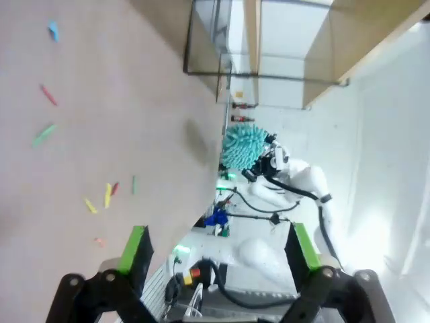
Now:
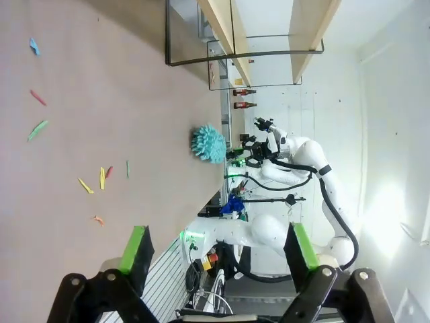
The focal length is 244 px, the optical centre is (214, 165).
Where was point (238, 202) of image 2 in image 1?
[222, 215]
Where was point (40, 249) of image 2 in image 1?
[35, 276]
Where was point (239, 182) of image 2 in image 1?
[226, 195]
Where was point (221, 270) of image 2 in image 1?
[200, 285]
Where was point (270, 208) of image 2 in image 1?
[253, 225]
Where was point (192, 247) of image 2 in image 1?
[176, 260]
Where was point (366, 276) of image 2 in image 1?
on the gripper
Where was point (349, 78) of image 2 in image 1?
[348, 107]
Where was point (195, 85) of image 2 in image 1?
[205, 96]
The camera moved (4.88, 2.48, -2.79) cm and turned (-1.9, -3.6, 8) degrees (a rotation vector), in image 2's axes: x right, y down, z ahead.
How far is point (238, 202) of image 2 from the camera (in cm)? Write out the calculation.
In image 1: (222, 215)
Lens distortion: small
Corrected for the turn = (222, 215) rotated by (1.9, 3.6, -8) degrees = (244, 204)
Shift in x = 244 - 238 = 6 px, too small to triangulate
Estimated depth ≈ 201.1 cm
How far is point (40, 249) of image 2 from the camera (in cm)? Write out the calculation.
In image 1: (35, 276)
Lens distortion: too large to triangulate
Estimated depth ≈ 19.9 cm
